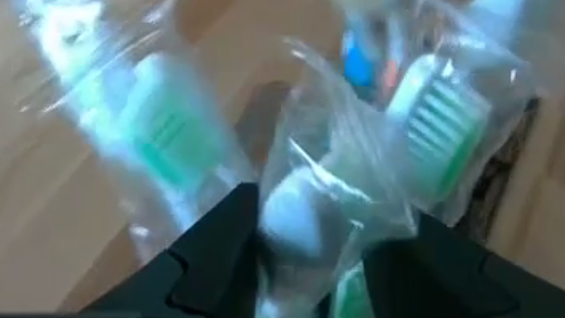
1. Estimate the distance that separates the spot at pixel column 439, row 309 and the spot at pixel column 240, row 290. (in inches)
About 1.1 in
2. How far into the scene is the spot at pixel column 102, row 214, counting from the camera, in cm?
About 27.9 cm
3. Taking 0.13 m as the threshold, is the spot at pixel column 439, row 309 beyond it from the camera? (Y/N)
N
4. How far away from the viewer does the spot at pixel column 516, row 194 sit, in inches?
About 12.1 in
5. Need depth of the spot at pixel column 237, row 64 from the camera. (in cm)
About 33.7 cm
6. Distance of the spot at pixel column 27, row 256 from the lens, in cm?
About 26.4 cm
